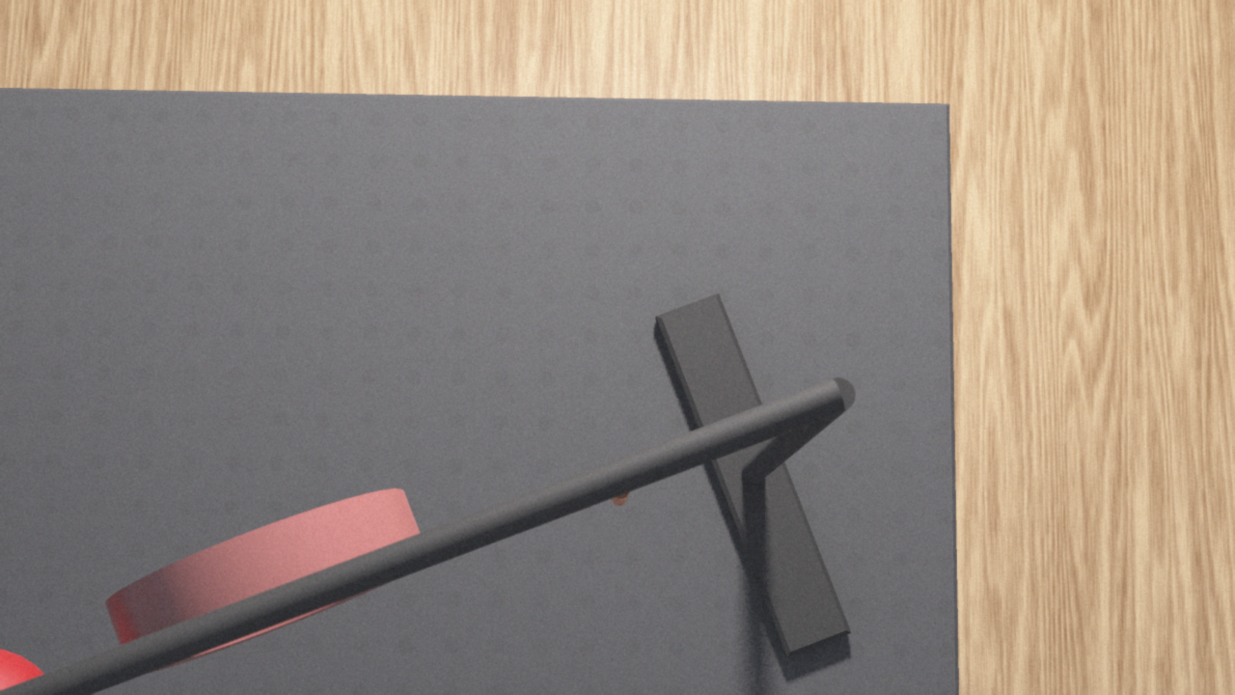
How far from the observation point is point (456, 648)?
82.5cm

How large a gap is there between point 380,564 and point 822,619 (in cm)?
32.0

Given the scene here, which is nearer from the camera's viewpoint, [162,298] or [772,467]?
[772,467]

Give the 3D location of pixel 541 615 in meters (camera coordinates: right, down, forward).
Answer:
(-0.033, 0.117, 0.828)

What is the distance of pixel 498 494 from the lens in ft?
2.74

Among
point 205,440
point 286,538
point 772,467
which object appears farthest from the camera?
point 205,440

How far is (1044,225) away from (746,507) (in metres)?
0.74

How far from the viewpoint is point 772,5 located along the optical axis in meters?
1.52

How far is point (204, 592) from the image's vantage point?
55.9cm

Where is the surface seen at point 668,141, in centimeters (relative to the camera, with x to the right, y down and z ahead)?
(2.3, -9.4, 86.2)

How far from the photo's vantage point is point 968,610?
1.45m

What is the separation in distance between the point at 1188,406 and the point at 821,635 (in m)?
0.75

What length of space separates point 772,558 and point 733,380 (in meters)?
0.08

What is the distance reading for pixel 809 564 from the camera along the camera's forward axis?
0.82m

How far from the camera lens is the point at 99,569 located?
0.83 meters

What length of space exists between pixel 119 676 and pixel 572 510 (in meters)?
0.14

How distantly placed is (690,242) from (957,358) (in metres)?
0.67

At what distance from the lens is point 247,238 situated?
851 millimetres

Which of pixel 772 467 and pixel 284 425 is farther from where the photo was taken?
pixel 284 425

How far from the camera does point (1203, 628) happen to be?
144.8 cm

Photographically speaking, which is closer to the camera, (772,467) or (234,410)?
(772,467)

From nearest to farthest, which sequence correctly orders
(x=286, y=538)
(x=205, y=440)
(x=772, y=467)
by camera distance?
(x=286, y=538) < (x=772, y=467) < (x=205, y=440)

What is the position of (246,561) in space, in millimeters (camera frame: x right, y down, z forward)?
(-110, 63, 559)
